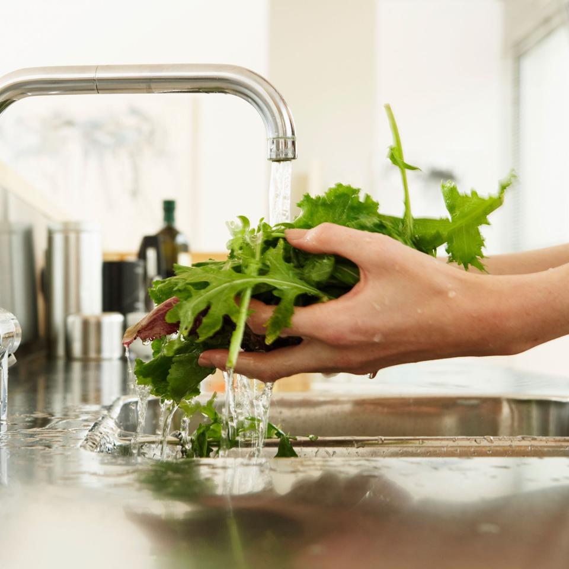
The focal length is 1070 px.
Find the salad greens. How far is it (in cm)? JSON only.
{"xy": [291, 280], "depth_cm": 64.6}
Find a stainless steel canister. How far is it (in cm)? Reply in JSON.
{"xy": [72, 277], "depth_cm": 175.6}
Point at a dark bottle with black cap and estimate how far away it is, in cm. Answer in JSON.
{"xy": [171, 243], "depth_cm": 205.4}
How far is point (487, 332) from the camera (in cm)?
63.6
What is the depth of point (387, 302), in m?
0.627
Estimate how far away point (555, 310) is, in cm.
64.5
